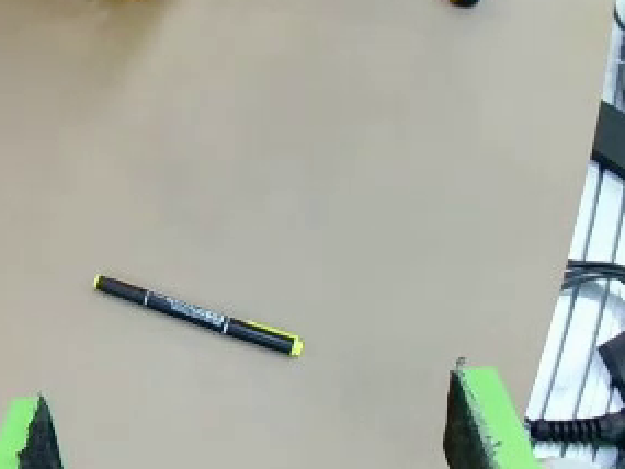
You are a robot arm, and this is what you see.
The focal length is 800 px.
[request] Which is closer to the camera if you compare point <148, 229> and point <538, 82>?
[reply] point <148, 229>
[request] Quick one: depth of point <134, 248>?
[reply] around 0.496 meters
[request] how far away is point <55, 97> from point <134, 58>
[reply] around 0.064 meters
[request] Work out how far point <134, 58> is from the camera's viewpoint.
[reply] around 0.544 meters
[request] depth from camera for point <240, 84>
[reply] around 0.550 meters
